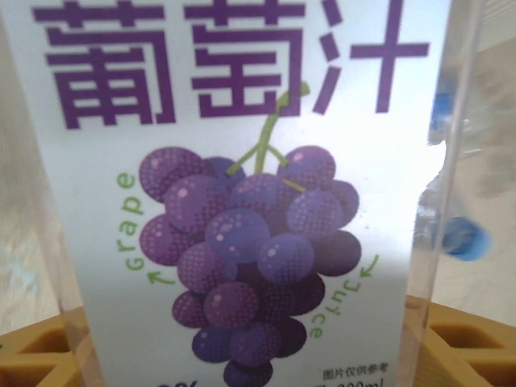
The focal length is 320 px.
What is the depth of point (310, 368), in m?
0.055
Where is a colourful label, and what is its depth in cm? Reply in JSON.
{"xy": [234, 147], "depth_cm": 4.3}
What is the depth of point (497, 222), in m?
0.284
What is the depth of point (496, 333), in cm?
6.5
